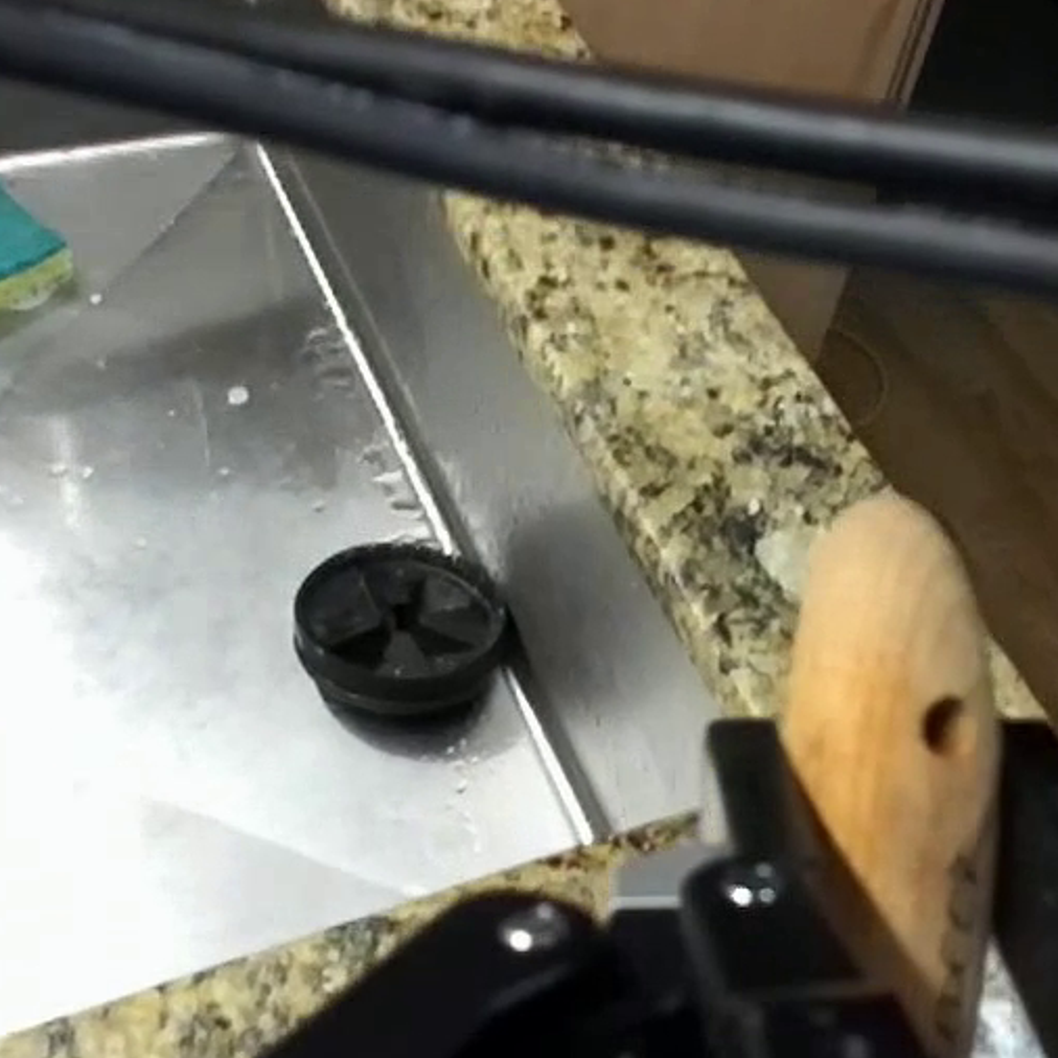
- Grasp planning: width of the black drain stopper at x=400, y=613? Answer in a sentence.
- A gripper closing on the black drain stopper at x=400, y=613 needs an opening of about 8.3 cm.
